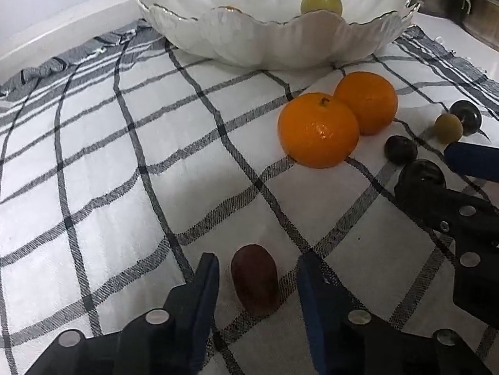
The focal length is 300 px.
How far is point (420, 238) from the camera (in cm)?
14.3
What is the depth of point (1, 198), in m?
0.166
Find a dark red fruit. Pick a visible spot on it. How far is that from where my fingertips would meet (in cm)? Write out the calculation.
Where the fingertips would meet: at (257, 262), depth ≈ 13.1 cm
Dark red fruit: at (254, 282), depth ≈ 12.0 cm
Ahead = object depth - fingertip depth = 12.0 - 13.1 = -1.1 cm
Right of the fingertips ≈ -0.1 cm
Down from the fingertips ≈ 0.6 cm
Total distance = √(ahead² + right² + down²) = √((-1.1)² + (-0.1)² + 0.6²) = 1.3 cm
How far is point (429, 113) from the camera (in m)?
0.214
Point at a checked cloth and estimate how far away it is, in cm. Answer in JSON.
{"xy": [66, 170], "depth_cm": 18.2}
